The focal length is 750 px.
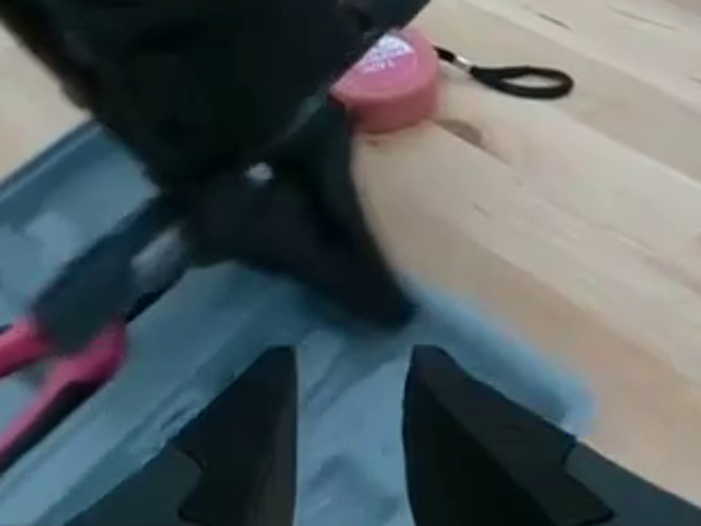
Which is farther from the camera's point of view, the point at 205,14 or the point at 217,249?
the point at 217,249

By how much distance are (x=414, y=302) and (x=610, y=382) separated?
2.97 inches

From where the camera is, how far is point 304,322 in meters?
0.282

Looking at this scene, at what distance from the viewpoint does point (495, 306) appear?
0.992 ft

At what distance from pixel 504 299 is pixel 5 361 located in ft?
0.638

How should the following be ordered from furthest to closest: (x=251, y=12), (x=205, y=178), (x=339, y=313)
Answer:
1. (x=339, y=313)
2. (x=205, y=178)
3. (x=251, y=12)

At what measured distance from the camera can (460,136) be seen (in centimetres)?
35.8

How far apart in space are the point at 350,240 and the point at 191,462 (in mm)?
199

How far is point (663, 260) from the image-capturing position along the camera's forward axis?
313mm

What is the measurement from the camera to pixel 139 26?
20.6 centimetres

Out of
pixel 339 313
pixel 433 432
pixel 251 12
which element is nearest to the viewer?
pixel 433 432

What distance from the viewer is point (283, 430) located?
80mm

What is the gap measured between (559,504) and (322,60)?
168 mm

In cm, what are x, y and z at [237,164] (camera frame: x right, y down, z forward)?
(-3.7, -3.2, 23.8)

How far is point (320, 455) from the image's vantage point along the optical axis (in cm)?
25.6

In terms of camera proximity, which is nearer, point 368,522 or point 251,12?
point 251,12

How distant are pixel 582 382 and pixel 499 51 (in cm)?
19.0

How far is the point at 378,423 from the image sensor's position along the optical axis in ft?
0.861

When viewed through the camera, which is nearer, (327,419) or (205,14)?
(205,14)

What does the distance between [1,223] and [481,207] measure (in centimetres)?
21.5

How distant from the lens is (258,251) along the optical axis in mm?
252

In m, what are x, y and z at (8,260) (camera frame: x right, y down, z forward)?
(-0.150, -0.001, 0.311)

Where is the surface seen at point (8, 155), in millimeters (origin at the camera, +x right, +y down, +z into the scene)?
(-176, -55, 363)
